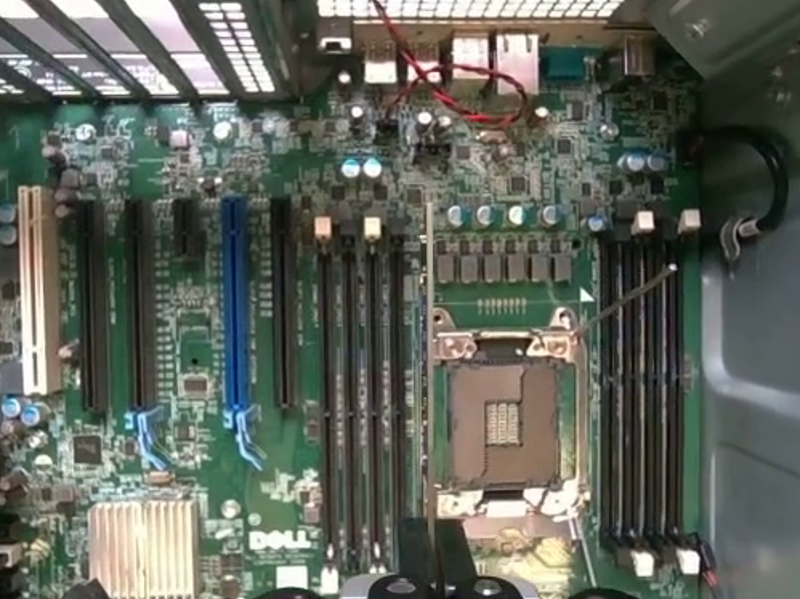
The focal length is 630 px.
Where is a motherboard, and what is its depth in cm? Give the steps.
Location: (276, 333)
Endpoints: (0, 391), (697, 348)
Apparent size = √((697 - 0)² + (391 - 348)²) = 698 px
Real size ≈ 30.8 cm
Depth = focal length · real size / apparent size = 630 · 30.8 / 698 = 27.8 cm
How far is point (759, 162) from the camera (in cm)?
24.2
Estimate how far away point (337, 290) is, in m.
0.276
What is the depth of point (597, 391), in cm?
28.4
